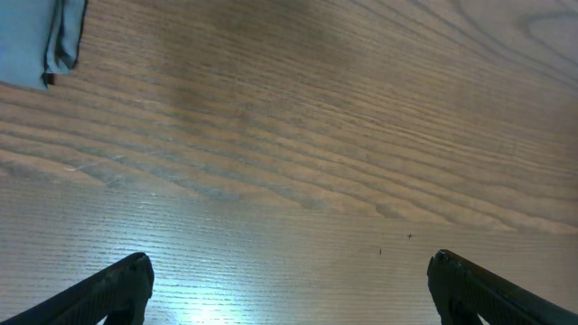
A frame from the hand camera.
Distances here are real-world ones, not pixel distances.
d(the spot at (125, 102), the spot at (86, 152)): 0.047m
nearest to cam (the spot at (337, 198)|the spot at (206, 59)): The spot at (206, 59)
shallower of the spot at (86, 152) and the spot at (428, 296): The spot at (86, 152)
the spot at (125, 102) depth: 0.225m
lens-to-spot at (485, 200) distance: 0.345m
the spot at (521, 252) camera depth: 0.368m
